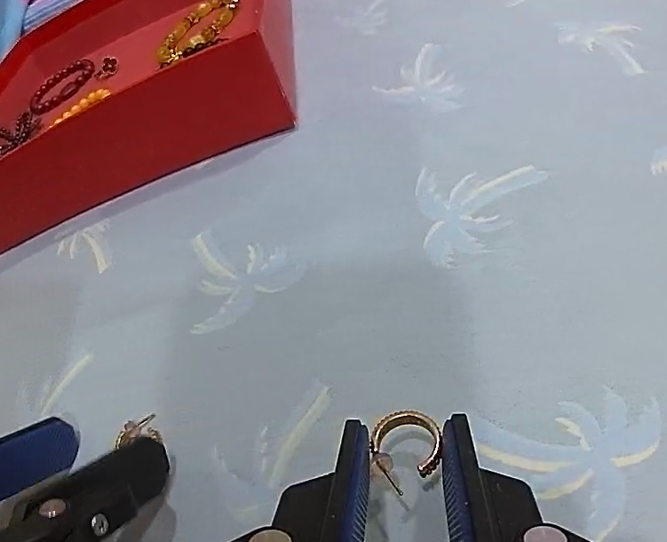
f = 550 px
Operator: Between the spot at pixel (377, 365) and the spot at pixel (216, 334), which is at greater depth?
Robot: spot at pixel (216, 334)
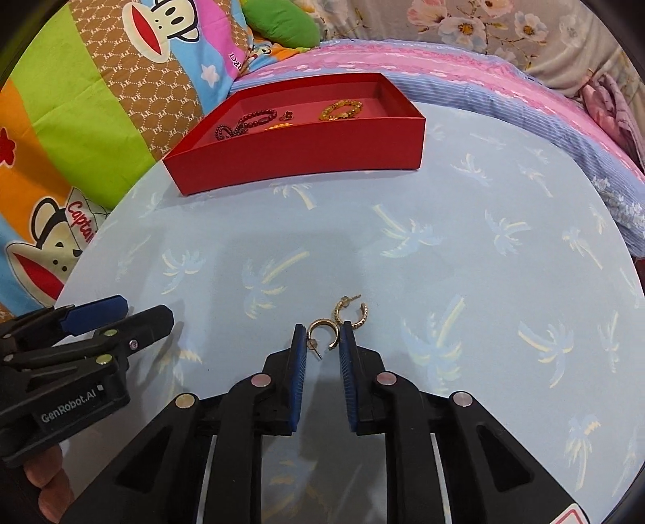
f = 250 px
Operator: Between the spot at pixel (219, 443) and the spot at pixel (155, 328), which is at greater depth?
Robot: spot at pixel (155, 328)
